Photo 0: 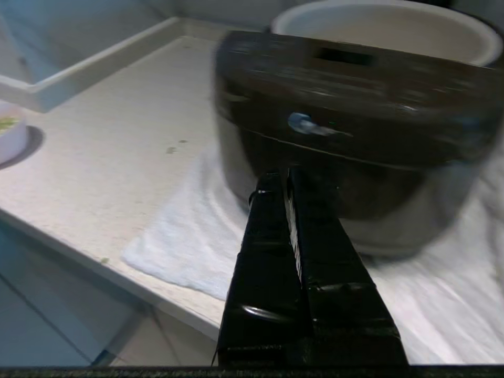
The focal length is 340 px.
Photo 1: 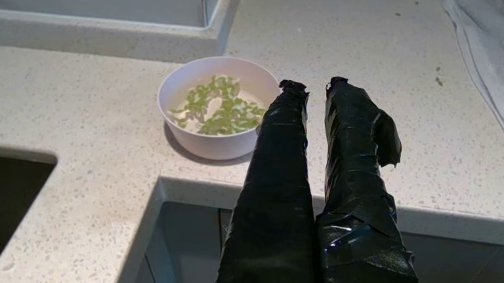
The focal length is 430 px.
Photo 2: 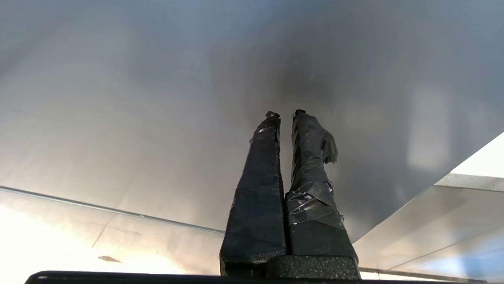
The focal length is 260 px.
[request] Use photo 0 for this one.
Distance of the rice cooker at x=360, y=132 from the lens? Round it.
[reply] ~22 cm
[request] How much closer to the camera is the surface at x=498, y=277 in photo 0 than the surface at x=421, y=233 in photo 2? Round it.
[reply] 24 cm
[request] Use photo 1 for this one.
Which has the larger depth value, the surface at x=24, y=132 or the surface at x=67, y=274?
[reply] The surface at x=24, y=132
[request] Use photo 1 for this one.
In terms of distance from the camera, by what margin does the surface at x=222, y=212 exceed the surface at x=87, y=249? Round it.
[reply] ~10 cm
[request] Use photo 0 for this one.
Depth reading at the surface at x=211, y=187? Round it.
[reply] ~43 cm
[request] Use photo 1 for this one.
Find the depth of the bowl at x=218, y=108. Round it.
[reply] ~42 cm
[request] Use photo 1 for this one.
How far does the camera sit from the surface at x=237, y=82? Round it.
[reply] ~45 cm
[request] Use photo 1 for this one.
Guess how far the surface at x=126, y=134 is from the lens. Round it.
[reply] ~44 cm
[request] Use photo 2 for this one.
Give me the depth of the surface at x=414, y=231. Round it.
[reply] ~55 cm
